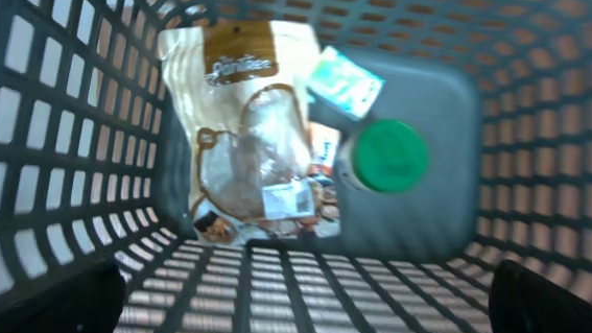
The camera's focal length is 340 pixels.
When the basket located at (x=46, y=129) and the pouch located at (x=251, y=129) are compared by distance to the camera, the closer is the basket.
The point at (x=363, y=284) is at a depth of 29 cm.
The basket located at (x=46, y=129) lies at a distance from the pouch located at (x=251, y=129) of about 17 cm.
Between the white label located at (x=288, y=198) and the point at (x=378, y=64), the one lying at greater depth is the point at (x=378, y=64).
The z-distance from the camera to the point at (x=415, y=139) is 31 cm.
The camera's distance to the bottle located at (x=392, y=156) comes out to 30 cm.
The real-world distance between the white label located at (x=288, y=198) and the bottle located at (x=392, y=156) is approximately 11 cm.
